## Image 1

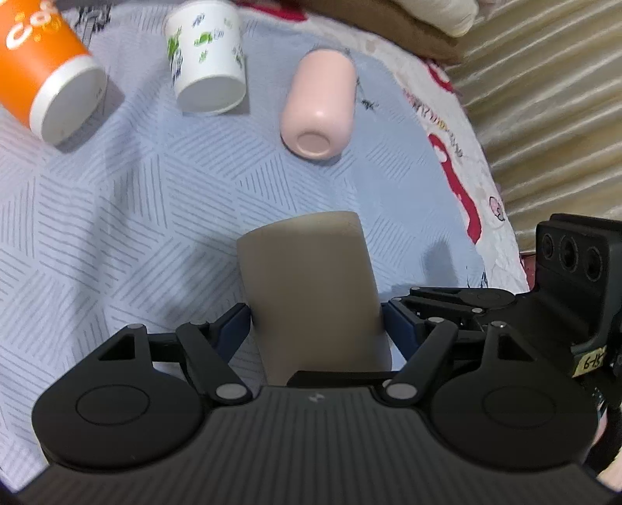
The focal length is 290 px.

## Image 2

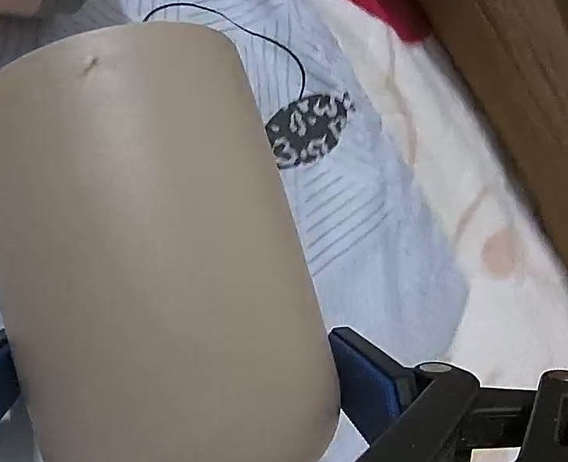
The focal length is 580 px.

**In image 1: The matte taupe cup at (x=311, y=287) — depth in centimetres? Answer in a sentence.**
Along the camera's viewing axis, the matte taupe cup at (x=311, y=287) is 12.4cm out.

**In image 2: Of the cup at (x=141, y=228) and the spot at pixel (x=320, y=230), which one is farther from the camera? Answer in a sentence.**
Of the spot at pixel (x=320, y=230) and the cup at (x=141, y=228), the more distant from the viewpoint is the spot at pixel (x=320, y=230).

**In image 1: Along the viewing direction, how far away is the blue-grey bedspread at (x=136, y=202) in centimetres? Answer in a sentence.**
The distance from the camera to the blue-grey bedspread at (x=136, y=202) is 15.2cm.

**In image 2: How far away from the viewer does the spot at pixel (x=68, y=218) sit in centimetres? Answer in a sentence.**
Judging by eye, the spot at pixel (x=68, y=218) is 10.0cm from the camera.

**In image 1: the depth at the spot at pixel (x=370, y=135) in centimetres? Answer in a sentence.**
Along the camera's viewing axis, the spot at pixel (x=370, y=135) is 32.2cm out.

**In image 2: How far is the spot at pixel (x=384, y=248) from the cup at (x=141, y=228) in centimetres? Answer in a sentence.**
The distance separating the spot at pixel (x=384, y=248) and the cup at (x=141, y=228) is roughly 16.9cm.

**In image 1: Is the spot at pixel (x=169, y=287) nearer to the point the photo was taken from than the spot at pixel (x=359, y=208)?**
yes

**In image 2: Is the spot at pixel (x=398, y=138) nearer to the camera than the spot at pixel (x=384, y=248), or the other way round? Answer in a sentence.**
The spot at pixel (x=384, y=248) and the spot at pixel (x=398, y=138) differ in depth, and the closer of them is the spot at pixel (x=384, y=248).

